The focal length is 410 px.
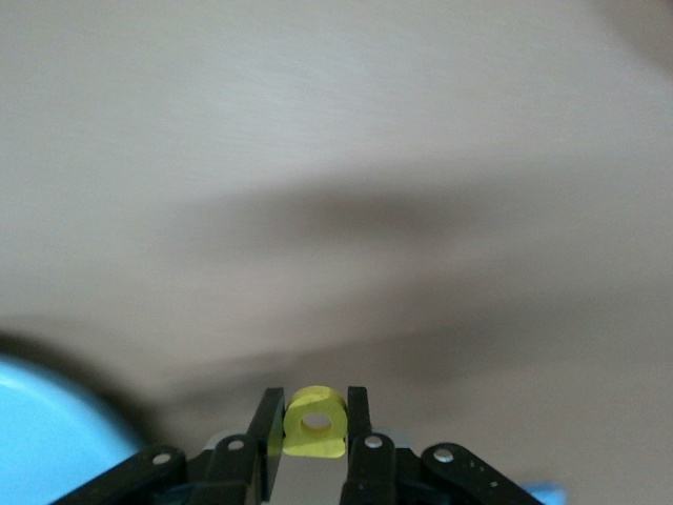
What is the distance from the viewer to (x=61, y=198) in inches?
6.84

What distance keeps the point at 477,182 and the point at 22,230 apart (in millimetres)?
199

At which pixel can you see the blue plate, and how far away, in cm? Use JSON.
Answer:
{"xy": [43, 436], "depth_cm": 18.7}

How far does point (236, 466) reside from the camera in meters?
0.105

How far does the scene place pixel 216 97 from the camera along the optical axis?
16.5 cm

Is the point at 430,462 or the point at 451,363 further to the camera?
the point at 451,363

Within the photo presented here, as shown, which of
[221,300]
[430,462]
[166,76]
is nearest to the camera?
[430,462]

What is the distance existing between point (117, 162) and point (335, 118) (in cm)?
9.4

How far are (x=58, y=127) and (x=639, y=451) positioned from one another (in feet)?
1.016

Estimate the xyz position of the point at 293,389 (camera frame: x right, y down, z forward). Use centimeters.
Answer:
(-2.2, 6.4, 19.5)

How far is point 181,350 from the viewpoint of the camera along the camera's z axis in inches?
7.46

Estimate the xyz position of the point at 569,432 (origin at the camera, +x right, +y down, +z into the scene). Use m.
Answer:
(0.114, 0.088, 0.201)

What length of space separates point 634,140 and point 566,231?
0.046m

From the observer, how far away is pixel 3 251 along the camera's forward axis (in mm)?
178

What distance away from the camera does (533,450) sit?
203 mm

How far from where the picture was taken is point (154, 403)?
0.641 ft

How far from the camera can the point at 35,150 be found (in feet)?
0.555

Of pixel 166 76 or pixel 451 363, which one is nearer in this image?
pixel 166 76
